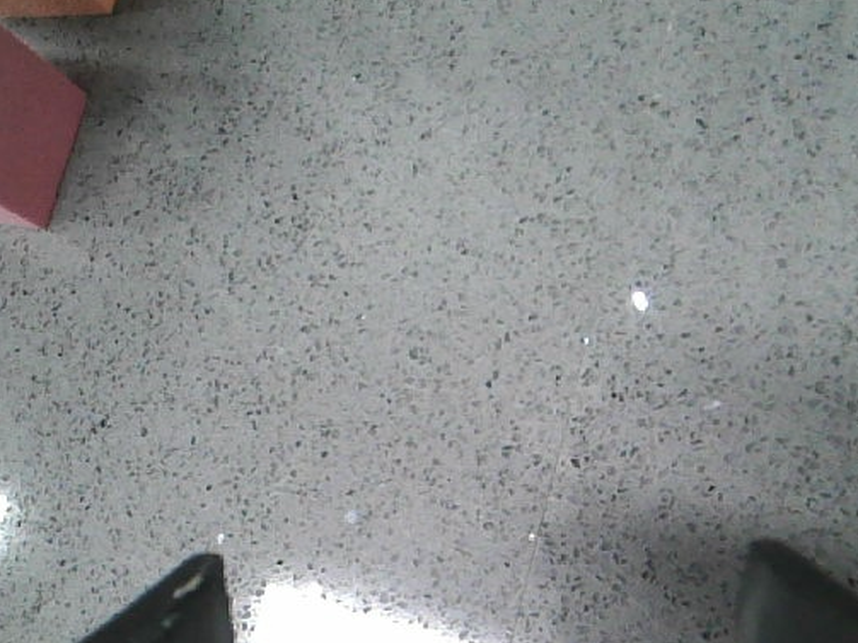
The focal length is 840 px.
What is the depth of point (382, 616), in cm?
26.5
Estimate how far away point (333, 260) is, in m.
0.30
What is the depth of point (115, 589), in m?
0.29
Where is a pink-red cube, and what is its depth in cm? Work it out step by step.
Position in the image: (2, 120)
Edge pixels: (13, 36), (13, 222)
Span in pixels = 222 - 36 = 186 px
Physical span ≈ 6.7 cm
Depth = focal length · physical span / span in pixels = 840 · 6.7 / 186 = 30.3 cm
